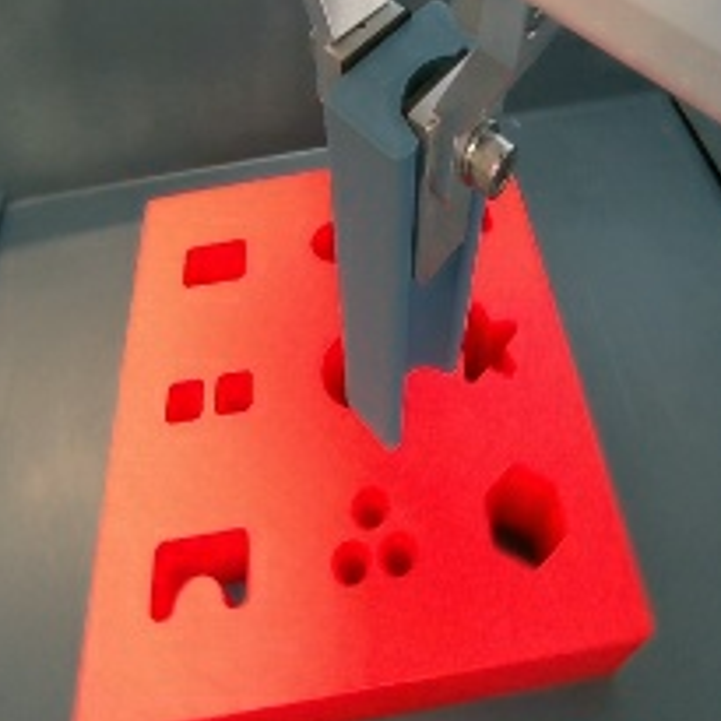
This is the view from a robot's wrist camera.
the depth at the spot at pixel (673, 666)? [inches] 10.0 in
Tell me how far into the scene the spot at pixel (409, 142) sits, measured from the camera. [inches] 4.6 in
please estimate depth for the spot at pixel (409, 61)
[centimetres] 12.4 cm
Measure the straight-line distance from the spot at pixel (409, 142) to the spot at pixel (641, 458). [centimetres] 24.6 cm
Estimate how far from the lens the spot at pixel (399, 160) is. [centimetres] 11.5 cm
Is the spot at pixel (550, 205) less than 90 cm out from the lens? yep
